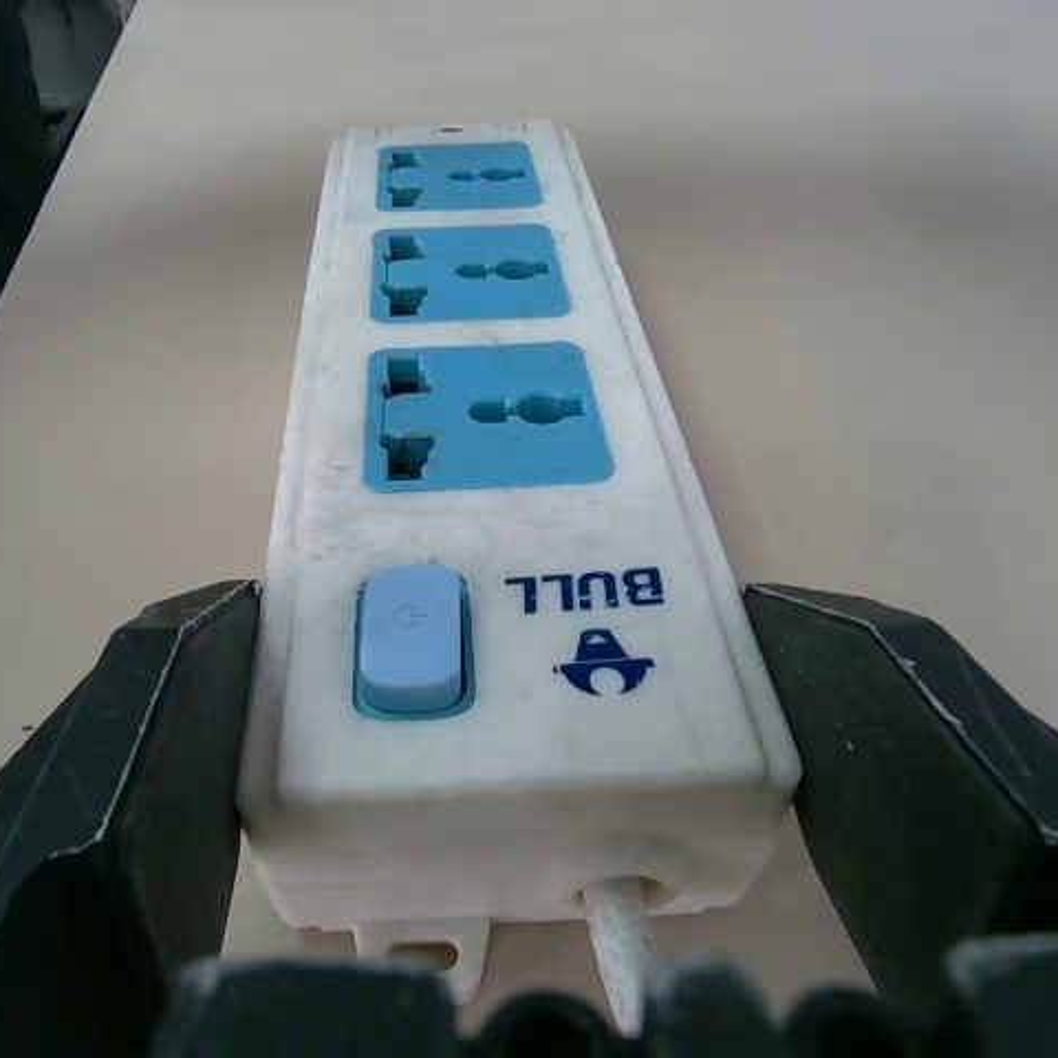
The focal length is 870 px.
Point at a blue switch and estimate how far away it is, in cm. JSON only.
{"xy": [413, 607], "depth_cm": 9.0}
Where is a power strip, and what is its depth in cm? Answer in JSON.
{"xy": [516, 706], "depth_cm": 8.5}
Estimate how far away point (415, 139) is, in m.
0.190
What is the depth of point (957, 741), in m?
0.064
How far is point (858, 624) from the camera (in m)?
0.077
